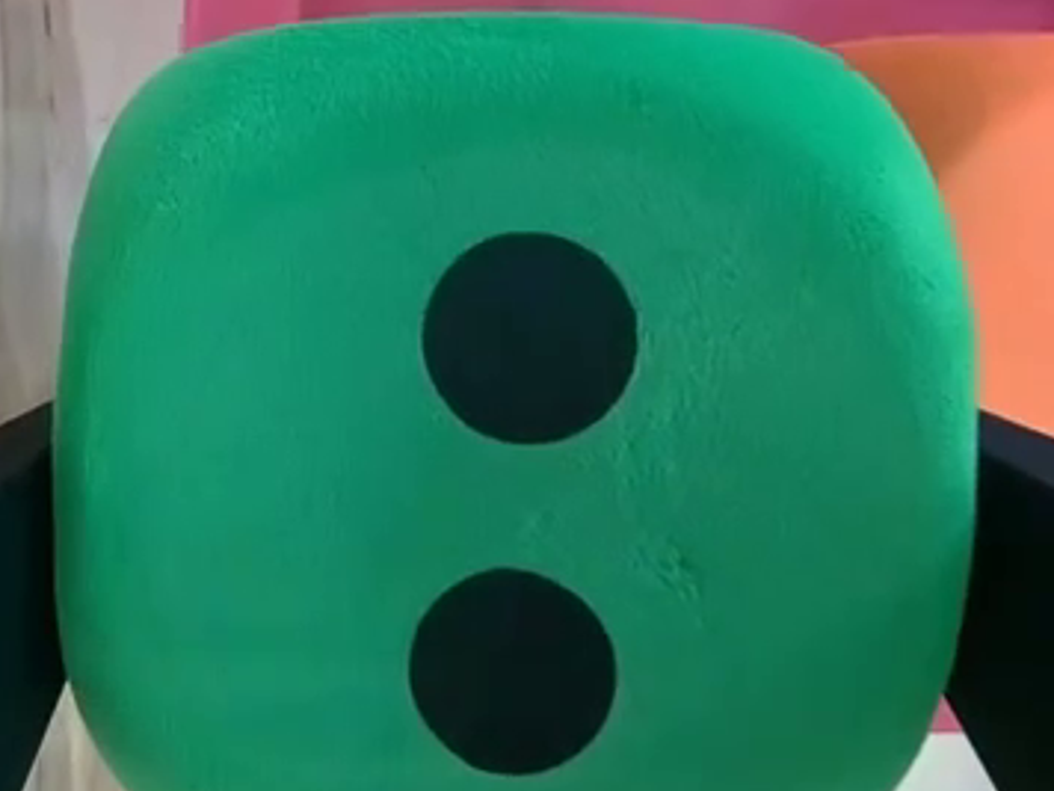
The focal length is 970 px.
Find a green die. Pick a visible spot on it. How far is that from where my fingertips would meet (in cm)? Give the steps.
Where the fingertips would meet: at (508, 434), depth ≈ 10.9 cm
Green die: at (519, 395), depth ≈ 7.5 cm
Forward = object depth - fingertip depth = 7.5 - 10.9 = -3.4 cm
Right of the fingertips ≈ -0.2 cm
Down from the fingertips ≈ -0.9 cm
Distance = √(forward² + right² + down²) = √((-3.4)² + (-0.2)² + (-0.9)²) = 3.5 cm
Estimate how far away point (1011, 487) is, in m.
0.080
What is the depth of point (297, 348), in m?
0.075
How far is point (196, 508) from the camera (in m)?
0.076
